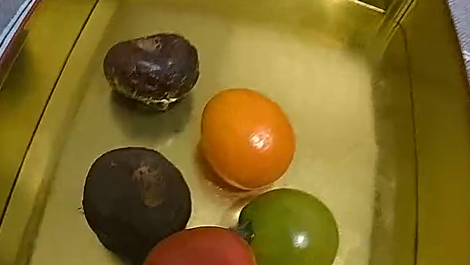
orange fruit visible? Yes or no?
yes
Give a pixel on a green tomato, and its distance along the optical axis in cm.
(291, 235), 13 centimetres
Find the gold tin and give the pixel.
(424, 103)
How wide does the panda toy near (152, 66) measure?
not in view
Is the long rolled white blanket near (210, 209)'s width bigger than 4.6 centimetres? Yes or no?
not in the image
